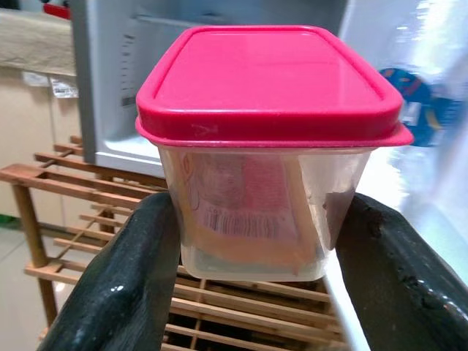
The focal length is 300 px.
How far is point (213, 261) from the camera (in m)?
0.105
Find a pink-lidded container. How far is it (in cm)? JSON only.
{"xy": [267, 147], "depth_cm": 6.5}
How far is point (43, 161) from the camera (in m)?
0.480
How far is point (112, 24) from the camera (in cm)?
42.0
